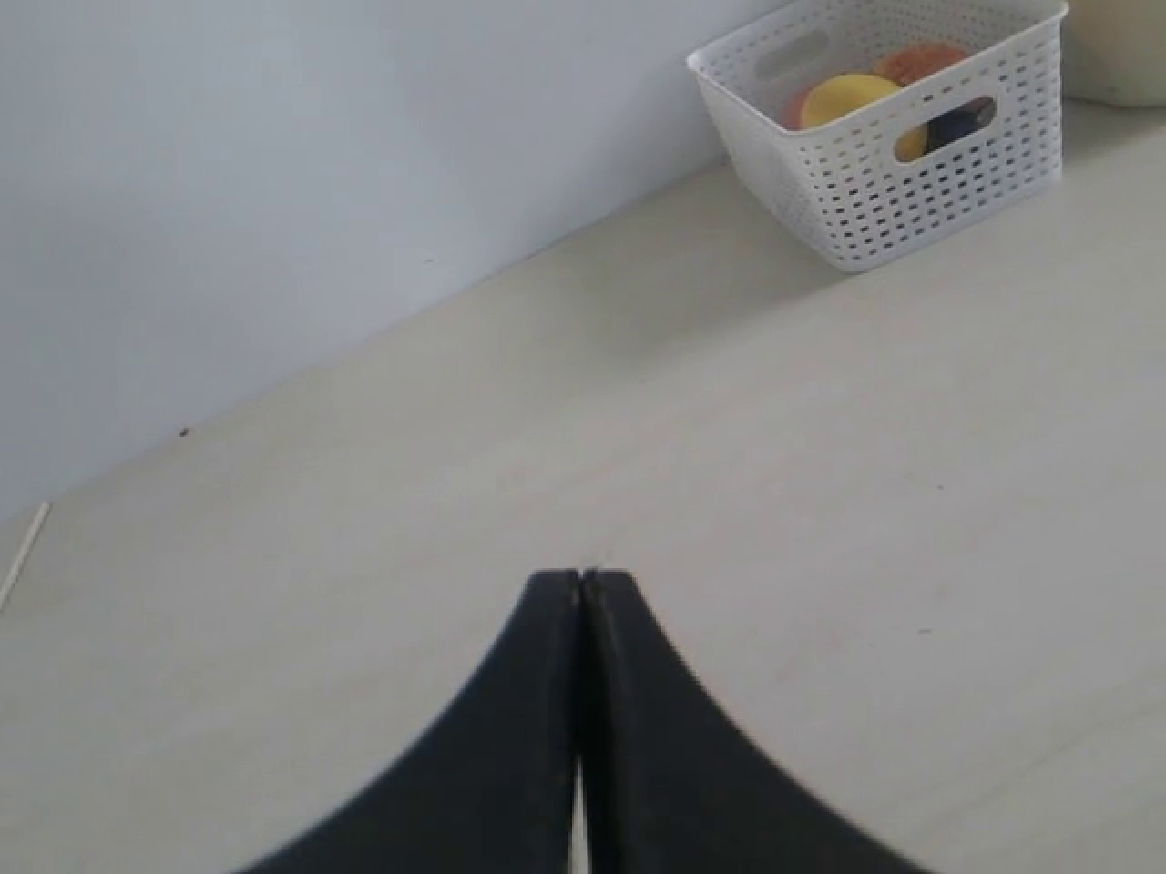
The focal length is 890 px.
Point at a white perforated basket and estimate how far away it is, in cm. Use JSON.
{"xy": [831, 181], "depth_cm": 45.0}
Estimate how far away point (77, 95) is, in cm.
56.1
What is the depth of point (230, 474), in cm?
60.4
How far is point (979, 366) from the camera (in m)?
0.389
